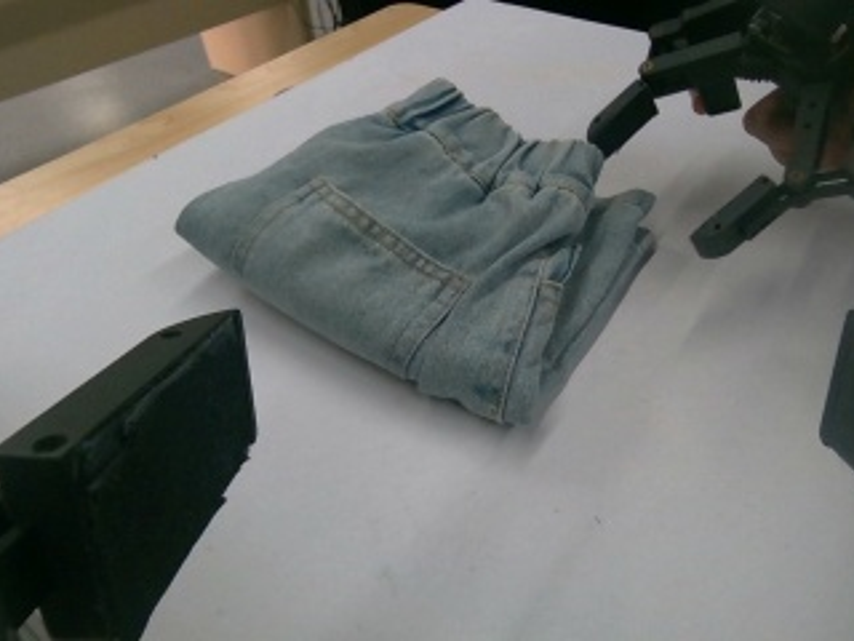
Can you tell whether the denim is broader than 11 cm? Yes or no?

Yes

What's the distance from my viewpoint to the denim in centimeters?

Roughly 26 cm

